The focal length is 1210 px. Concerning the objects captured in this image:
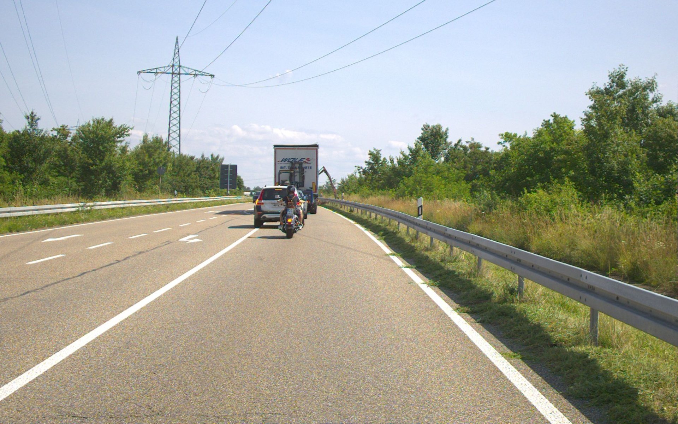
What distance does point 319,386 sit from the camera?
29.6 feet

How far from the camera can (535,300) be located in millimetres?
14673

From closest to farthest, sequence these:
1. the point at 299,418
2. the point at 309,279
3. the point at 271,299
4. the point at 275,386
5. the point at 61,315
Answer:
1. the point at 299,418
2. the point at 275,386
3. the point at 61,315
4. the point at 271,299
5. the point at 309,279

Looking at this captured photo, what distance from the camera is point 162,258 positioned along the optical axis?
23.9m

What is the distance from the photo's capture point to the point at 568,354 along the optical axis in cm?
1031

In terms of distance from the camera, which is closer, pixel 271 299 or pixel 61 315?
pixel 61 315

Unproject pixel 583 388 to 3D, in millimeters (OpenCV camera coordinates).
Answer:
(1791, 1304, 8786)

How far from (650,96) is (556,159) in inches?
471

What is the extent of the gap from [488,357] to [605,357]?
1112 millimetres

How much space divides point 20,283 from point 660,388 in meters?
11.5

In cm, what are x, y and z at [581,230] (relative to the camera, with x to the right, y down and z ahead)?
(559, 52, 2769)

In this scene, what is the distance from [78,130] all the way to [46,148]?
7.99m

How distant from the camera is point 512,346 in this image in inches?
443

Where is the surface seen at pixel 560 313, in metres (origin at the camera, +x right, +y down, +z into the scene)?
(2.44, 1.14, 13.19)

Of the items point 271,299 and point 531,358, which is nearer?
point 531,358

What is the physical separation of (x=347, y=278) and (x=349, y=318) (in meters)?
5.60

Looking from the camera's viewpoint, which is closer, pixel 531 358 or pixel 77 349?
pixel 531 358

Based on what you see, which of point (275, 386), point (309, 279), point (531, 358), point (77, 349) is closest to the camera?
point (275, 386)

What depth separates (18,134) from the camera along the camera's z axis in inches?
2819

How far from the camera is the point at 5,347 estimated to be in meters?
11.0

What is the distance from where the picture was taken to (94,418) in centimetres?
783

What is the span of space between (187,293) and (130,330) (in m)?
4.22

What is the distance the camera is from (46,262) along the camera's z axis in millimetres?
22533
